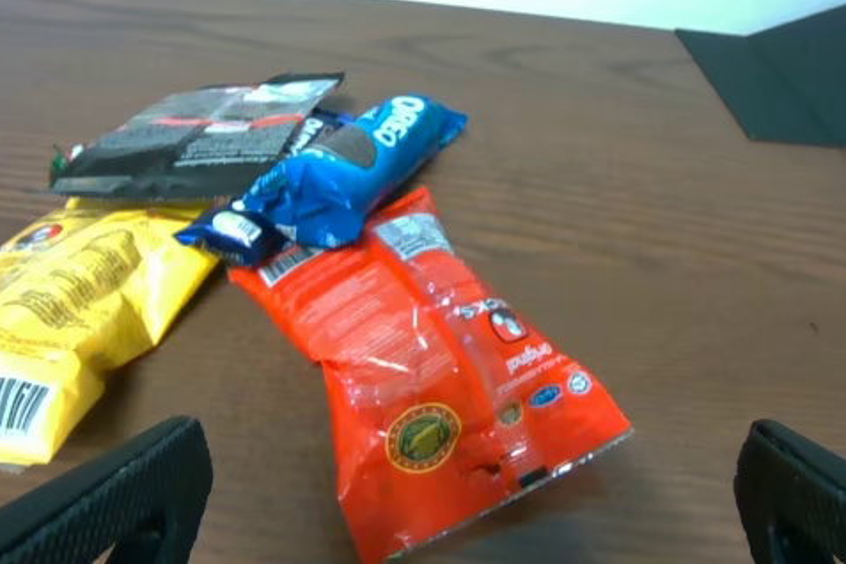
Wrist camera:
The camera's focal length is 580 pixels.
Relative to the jaws, the side-to-side position of the blue packet seen at (316, 197) is 66 mm left.
Measured sideways from the fingers, the position of the black packet seen at (203, 144) is 136 mm left.
The yellow packet seen at (64, 305) sits 194 mm from the gripper's fingertips.
